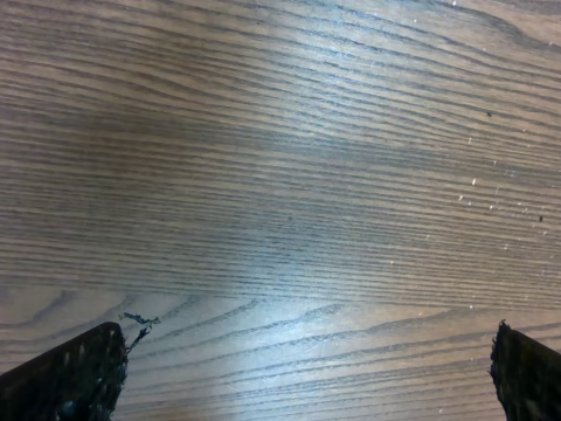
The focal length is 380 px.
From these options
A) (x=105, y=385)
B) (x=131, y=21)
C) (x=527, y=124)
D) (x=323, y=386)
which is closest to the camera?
(x=105, y=385)

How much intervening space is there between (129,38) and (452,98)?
149mm

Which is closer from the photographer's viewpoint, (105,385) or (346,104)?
(105,385)

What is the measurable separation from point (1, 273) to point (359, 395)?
210 millimetres

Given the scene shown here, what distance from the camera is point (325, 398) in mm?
238

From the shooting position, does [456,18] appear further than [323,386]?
No

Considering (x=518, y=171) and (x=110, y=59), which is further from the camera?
(x=518, y=171)

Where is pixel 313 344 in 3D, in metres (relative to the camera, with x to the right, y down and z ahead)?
(0.020, 0.079, 0.223)

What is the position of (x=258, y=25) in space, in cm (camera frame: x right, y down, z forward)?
(-0.9, -8.0, 16.5)

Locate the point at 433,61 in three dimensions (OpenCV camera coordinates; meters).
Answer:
(0.072, -0.070, 0.173)

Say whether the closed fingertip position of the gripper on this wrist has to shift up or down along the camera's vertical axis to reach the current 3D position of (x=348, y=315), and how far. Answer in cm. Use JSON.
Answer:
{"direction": "down", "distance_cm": 2.7}

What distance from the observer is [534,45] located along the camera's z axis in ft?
0.568

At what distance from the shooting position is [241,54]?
16.8cm

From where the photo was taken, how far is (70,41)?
164mm

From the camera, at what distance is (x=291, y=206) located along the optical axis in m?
0.193

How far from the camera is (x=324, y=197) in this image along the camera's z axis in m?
0.193

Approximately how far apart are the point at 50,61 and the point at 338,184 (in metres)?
0.136

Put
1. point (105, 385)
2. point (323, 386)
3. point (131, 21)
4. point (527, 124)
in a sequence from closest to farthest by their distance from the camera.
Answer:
point (105, 385) < point (131, 21) < point (527, 124) < point (323, 386)

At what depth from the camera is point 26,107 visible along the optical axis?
0.563 ft

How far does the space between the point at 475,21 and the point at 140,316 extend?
223 mm

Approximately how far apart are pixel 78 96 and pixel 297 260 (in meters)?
0.126

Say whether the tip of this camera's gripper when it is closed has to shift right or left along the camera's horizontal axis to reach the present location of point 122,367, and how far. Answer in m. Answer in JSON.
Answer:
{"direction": "left", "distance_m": 0.047}

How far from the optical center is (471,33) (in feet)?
0.557

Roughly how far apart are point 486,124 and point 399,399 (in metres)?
0.180

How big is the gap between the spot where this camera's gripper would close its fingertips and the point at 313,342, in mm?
135

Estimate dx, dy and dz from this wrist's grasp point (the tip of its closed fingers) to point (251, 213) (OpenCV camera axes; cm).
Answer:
(-2.2, -3.2, 9.8)

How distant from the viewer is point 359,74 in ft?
0.570
